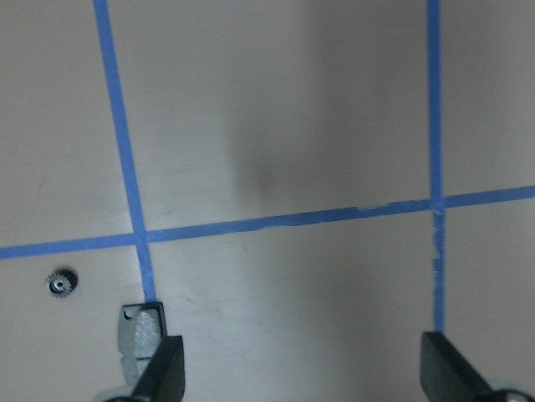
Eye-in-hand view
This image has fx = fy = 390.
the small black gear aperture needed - 24 mm.
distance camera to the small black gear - 312 mm.
